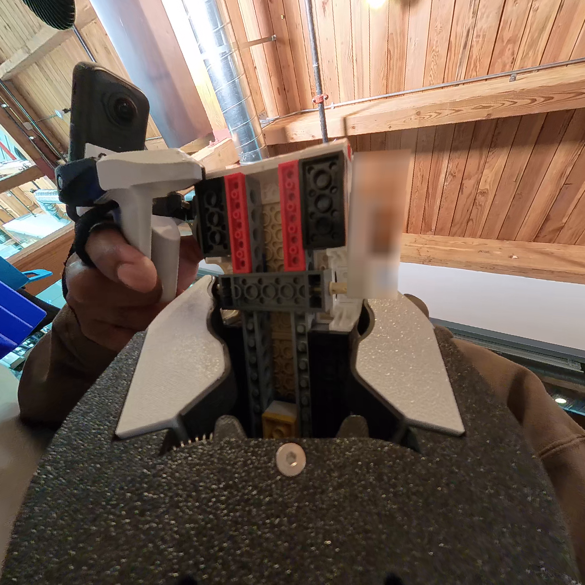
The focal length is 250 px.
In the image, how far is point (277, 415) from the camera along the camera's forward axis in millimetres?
108

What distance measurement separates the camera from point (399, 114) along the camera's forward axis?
5.545 ft

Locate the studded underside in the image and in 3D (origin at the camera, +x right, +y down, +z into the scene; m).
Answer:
(272, 221), at (-0.009, -0.030, 0.104)

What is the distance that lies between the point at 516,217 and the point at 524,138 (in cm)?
63.5

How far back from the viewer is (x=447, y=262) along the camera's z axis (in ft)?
7.54

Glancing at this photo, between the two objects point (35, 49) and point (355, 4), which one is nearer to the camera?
point (355, 4)

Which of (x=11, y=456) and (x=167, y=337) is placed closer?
(x=167, y=337)

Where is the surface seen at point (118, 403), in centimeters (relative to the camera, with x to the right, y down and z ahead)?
(-4.5, 2.9, 6.4)

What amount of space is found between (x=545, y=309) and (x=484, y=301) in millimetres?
368

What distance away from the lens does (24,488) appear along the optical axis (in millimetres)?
183

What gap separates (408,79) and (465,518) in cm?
254.3

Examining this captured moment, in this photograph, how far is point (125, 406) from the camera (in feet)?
0.21

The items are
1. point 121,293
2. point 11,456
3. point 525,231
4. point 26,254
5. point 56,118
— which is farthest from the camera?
point 56,118

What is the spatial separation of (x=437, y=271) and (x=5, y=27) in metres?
6.24

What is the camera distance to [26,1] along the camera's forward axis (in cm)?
106.0

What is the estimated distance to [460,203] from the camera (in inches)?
88.04

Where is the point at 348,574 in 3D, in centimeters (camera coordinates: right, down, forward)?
(0.8, 4.2, 3.7)

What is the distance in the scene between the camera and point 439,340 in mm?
83
